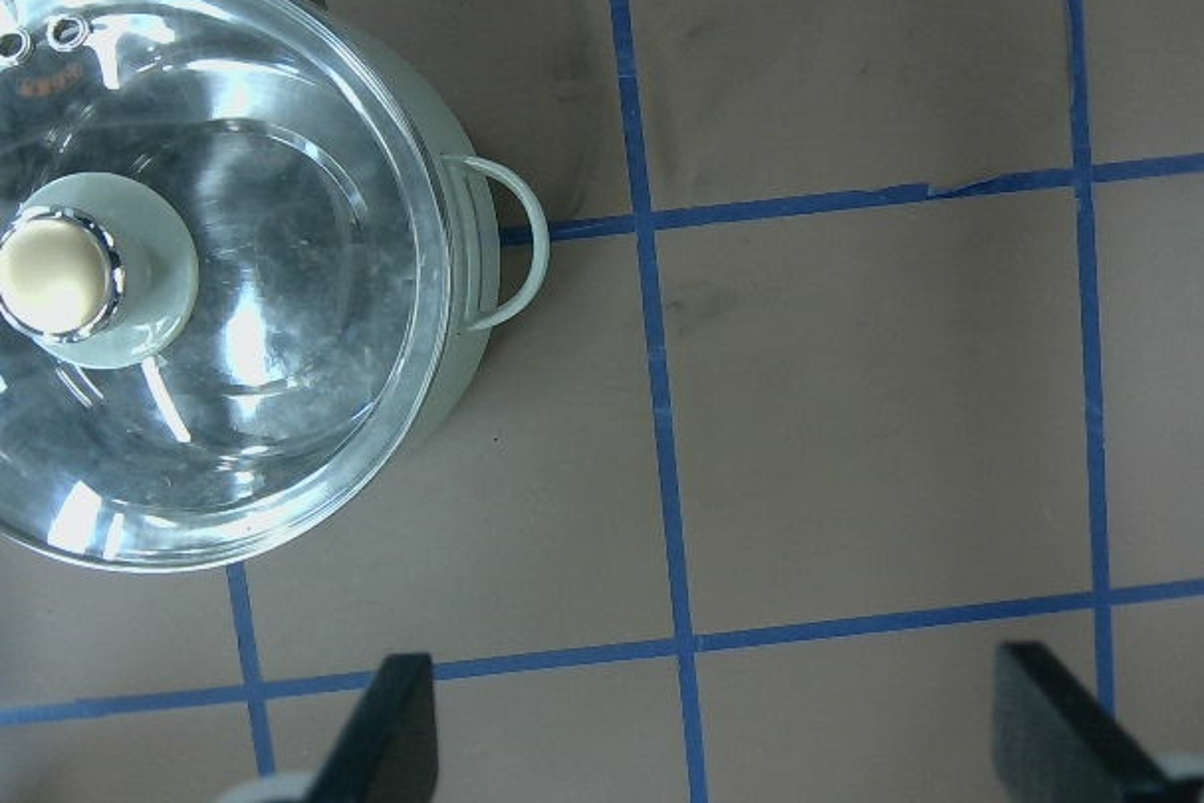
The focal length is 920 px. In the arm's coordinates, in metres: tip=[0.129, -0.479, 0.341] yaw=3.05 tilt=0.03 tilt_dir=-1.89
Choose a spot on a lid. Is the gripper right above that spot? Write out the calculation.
Lid: at (219, 246)
Spot straight below the gripper: (659, 395)
Offset right in the image ≈ -0.176 m
Offset up in the image ≈ 0.081 m
Image right, in the arm's axes = (cos(yaw), sin(yaw)) = (cos(3.05), sin(3.05)) = (-0.996, 0.091)
Image up, in the arm's axes = (-sin(yaw), cos(yaw)) = (-0.091, -0.996)
Move = offset right × image right + offset up × image up = -0.176 × (-0.996, 0.091) + 0.081 × (-0.091, -0.996) = (0.168, -0.097) m
Target = tip + move = (0.129, -0.479) + (0.168, -0.097) = (0.297, -0.576) m
Length of the move = √(0.168² + (-0.097)²) = 0.194 m
Lined up (within 0.02 m)? 0.194 ≥ 0.02, so no
